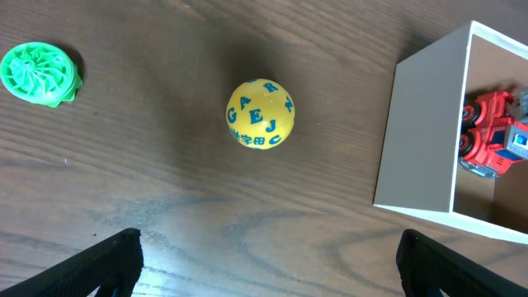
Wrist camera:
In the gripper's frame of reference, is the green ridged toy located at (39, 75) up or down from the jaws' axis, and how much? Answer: 3.0 cm up.
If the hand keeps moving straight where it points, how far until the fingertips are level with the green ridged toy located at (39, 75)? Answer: Approximately 15.4 cm.
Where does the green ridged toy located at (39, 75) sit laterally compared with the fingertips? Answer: 18.9 cm left.
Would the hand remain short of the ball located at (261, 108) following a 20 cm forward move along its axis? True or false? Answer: False.
